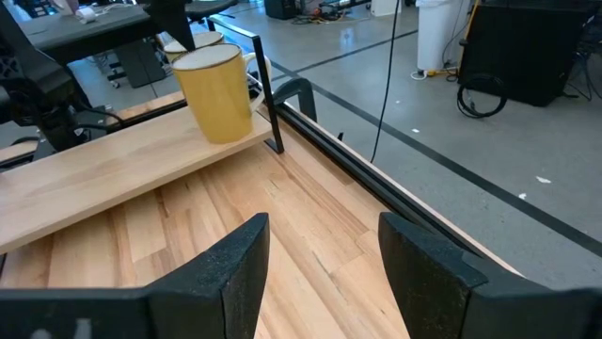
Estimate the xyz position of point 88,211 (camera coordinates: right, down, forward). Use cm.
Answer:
(-26.2, 5.1, 37.8)

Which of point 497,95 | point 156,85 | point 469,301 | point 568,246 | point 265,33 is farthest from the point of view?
point 265,33

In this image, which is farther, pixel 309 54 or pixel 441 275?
pixel 309 54

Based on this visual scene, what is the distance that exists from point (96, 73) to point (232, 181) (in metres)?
4.031

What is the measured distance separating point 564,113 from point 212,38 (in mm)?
2253

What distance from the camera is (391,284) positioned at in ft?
0.310

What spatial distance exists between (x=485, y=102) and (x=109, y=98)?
10.500ft

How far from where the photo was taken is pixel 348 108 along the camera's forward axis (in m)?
2.229

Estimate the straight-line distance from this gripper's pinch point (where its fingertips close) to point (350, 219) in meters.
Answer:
0.268

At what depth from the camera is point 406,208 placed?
349mm

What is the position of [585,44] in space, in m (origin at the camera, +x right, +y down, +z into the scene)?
(1.897, -0.833, 2.003)

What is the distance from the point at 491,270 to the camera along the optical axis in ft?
0.211

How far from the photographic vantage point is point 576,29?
1.690 m

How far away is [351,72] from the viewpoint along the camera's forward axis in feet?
8.961

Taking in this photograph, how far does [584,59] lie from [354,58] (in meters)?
1.722

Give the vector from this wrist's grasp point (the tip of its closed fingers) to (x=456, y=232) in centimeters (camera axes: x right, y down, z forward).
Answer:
(15.3, 4.5, 20.5)

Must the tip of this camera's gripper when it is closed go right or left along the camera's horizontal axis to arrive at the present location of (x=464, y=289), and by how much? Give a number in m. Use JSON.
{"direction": "right", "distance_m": 0.022}

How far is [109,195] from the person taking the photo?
0.393 meters

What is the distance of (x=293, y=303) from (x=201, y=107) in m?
0.277

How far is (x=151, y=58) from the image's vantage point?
302.7 centimetres

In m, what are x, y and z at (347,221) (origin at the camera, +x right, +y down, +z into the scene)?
(0.059, 0.061, 0.367)

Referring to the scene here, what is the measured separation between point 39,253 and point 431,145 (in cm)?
178.5

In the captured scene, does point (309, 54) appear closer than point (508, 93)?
No

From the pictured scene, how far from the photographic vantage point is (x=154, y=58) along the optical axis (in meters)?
3.036

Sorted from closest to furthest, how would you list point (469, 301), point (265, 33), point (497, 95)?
point (469, 301) < point (497, 95) < point (265, 33)

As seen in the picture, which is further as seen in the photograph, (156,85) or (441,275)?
(156,85)

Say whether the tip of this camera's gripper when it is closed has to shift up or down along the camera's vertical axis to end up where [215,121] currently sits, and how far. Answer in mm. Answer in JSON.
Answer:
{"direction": "up", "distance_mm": 87}
